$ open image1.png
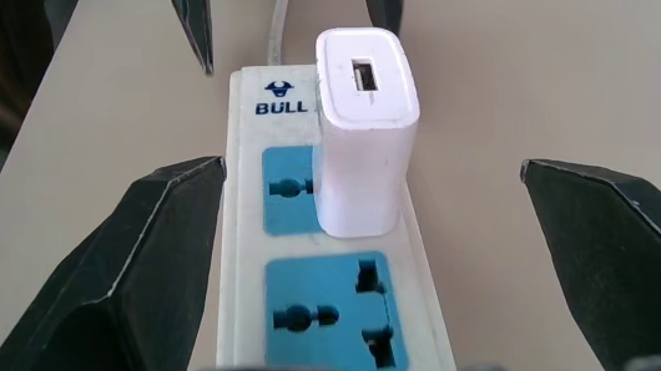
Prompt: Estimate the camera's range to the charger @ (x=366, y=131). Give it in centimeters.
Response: 11.5

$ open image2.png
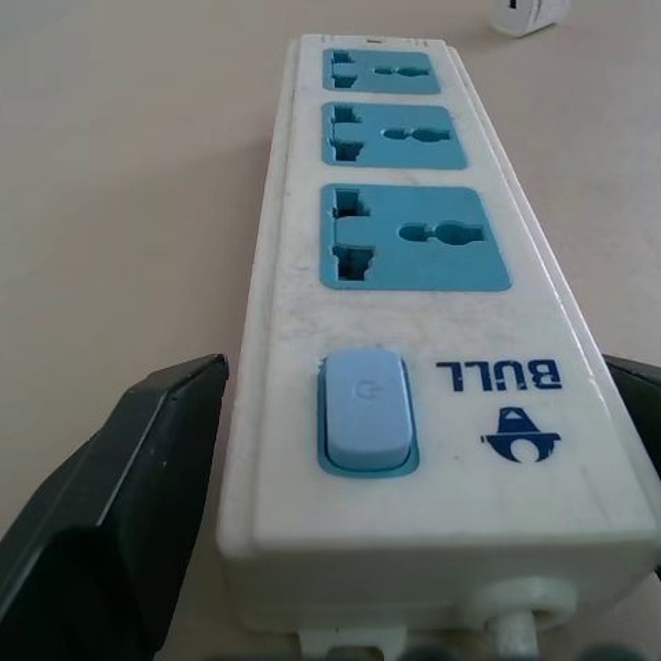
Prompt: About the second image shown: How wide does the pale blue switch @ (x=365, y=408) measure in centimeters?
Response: 1.2

